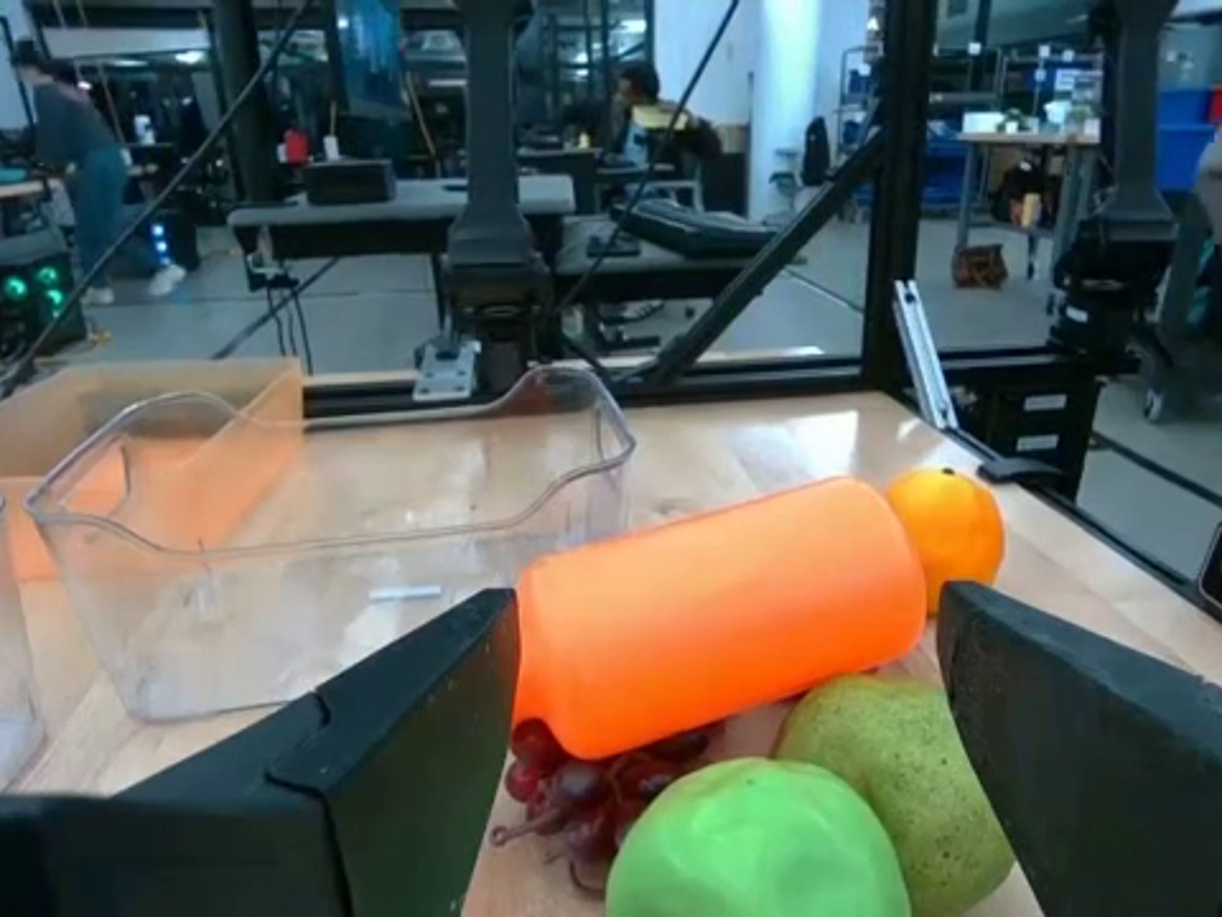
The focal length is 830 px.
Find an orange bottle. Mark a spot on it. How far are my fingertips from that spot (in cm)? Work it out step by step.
Where the fingertips would meet: pixel (727, 611), depth ≈ 11.0 cm
Orange bottle: pixel (691, 620), depth ≈ 27.4 cm
Ahead = object depth - fingertip depth = 27.4 - 11.0 = 16.4 cm
Right of the fingertips ≈ 0.3 cm
Down from the fingertips ≈ 3.2 cm
Total distance = √(ahead² + right² + down²) = √(16.4² + 0.3² + 3.2²) = 16.7 cm
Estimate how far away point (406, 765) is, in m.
0.070
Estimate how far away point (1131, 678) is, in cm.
7.5
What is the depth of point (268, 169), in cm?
110.9
